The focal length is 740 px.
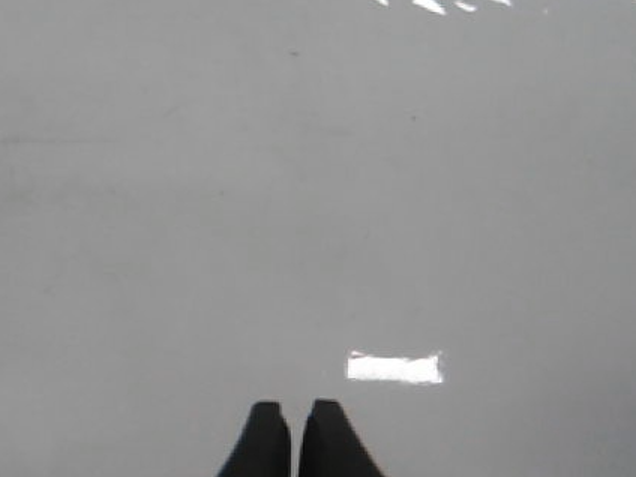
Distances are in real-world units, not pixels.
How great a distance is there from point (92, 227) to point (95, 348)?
1.15 inches

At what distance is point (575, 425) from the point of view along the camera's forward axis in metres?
0.17

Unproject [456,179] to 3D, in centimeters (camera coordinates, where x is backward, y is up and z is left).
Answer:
(-18.3, 1.5, -3.4)

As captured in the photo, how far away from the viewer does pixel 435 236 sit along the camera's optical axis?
180mm

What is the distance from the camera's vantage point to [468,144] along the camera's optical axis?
18.4 cm

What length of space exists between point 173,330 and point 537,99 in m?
0.11

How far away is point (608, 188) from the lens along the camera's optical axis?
18.4cm

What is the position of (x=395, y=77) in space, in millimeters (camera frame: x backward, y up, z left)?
(-185, 40, -19)

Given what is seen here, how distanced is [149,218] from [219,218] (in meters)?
0.02

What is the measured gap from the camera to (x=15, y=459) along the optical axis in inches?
6.57

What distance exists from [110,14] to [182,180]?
46 mm

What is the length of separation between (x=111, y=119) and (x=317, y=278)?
0.06m

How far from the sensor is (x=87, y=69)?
18.2cm

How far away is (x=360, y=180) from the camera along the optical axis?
0.18m

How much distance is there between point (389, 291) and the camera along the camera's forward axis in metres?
0.18

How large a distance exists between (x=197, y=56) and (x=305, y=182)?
41 millimetres

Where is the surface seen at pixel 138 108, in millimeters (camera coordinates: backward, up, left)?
(-181, 32, 44)

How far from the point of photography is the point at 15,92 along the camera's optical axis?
0.18 m
